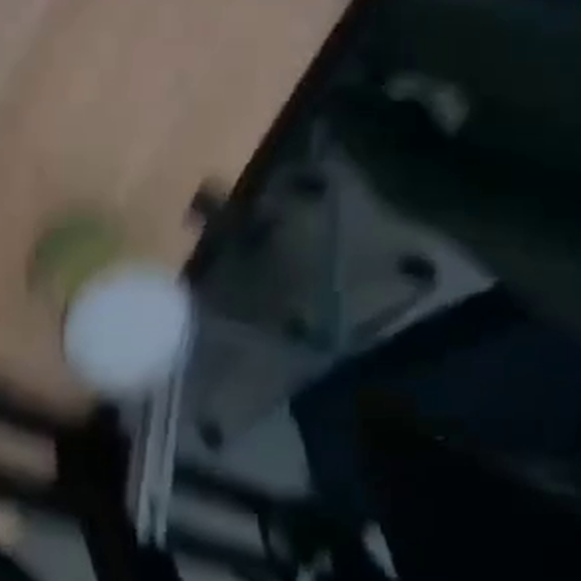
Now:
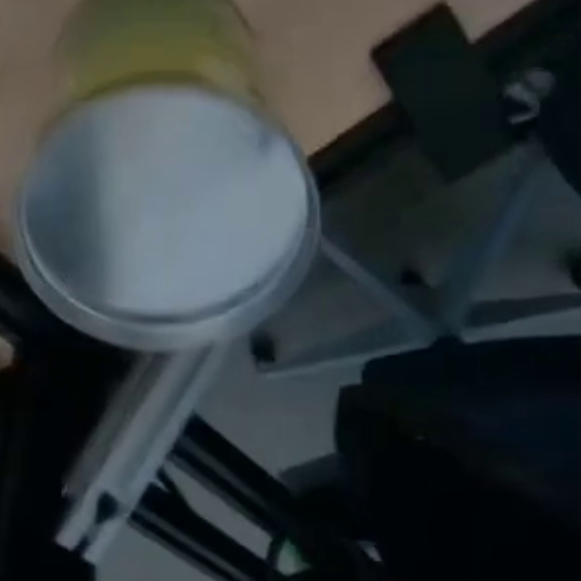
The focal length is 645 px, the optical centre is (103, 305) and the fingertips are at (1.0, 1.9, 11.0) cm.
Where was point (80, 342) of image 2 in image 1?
[94, 436]
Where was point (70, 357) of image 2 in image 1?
[94, 447]
